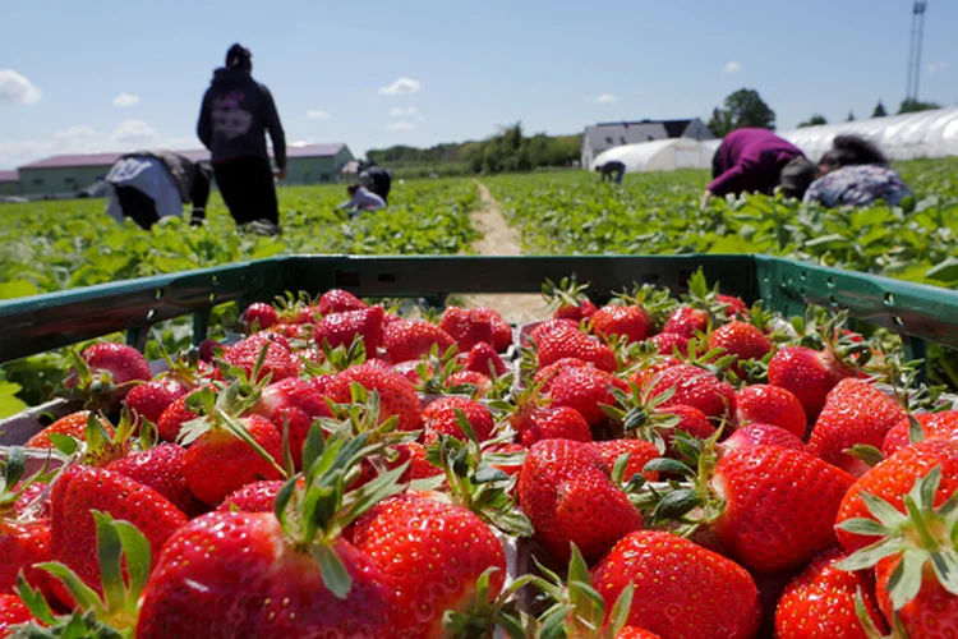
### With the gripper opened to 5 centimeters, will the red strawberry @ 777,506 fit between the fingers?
yes

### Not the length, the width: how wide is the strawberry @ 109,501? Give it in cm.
approximately 3.4 centimeters

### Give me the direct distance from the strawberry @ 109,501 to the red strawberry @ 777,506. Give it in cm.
approximately 18.8 centimeters

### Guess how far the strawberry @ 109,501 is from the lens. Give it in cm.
approximately 29.4 centimeters

